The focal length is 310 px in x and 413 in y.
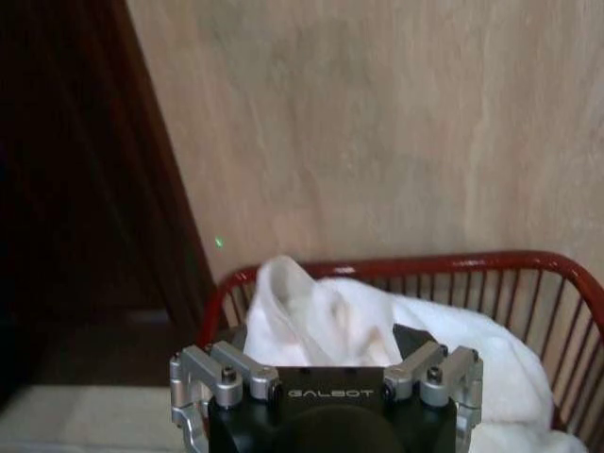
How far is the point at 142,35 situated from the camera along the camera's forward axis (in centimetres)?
27.6
